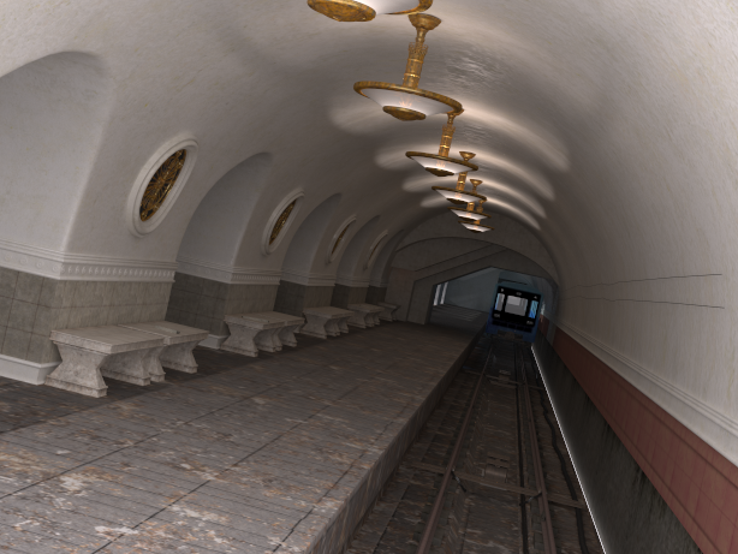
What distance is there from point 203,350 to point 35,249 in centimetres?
563

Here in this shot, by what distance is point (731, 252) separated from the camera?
7.27 metres

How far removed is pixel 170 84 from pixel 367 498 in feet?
13.6

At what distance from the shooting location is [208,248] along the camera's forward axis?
15.6 meters

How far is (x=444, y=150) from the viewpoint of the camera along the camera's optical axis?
14.4 m

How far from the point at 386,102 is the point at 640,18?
3427 mm

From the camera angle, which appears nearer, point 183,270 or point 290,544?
point 290,544

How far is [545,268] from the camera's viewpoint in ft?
109

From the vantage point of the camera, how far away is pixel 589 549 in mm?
12709

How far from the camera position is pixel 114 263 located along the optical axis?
10815mm

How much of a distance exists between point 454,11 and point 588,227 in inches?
334

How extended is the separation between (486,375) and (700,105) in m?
26.5

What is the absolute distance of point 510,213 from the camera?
3096 cm

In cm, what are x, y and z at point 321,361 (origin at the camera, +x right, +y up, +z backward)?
(-76, -135, -1710)

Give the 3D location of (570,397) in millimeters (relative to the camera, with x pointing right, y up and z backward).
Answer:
(4336, -2590, -23351)

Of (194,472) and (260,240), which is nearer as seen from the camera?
(194,472)

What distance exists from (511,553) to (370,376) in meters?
4.78

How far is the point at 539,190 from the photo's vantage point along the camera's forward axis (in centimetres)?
2003

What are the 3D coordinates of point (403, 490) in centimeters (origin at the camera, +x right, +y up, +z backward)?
(43, -271, -1363)

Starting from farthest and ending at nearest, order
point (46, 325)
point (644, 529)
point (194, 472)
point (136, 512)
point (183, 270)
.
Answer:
point (183, 270) > point (644, 529) > point (46, 325) > point (194, 472) > point (136, 512)

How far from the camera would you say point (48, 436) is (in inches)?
302

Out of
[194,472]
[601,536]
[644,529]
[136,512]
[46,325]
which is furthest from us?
[601,536]
